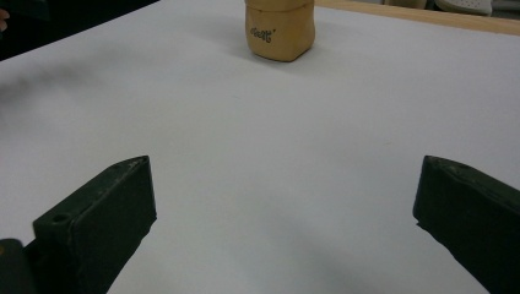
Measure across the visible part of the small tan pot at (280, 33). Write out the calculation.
Physical span: about 8.0 cm
Opposite edges: (245, 30), (314, 30)
Span in pixels = 314 - 245 = 69 px
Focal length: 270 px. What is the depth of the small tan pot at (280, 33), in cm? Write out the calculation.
Distance from the camera = focal length * physical span / span in pixels = 270 * 8.0 / 69 = 31.3 cm
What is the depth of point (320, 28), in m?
0.37
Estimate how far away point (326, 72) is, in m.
0.29
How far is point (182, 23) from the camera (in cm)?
47.1
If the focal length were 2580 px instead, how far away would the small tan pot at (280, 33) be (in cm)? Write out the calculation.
Distance from the camera = focal length * physical span / span in pixels = 2580 * 8.0 / 69 = 299.1 cm
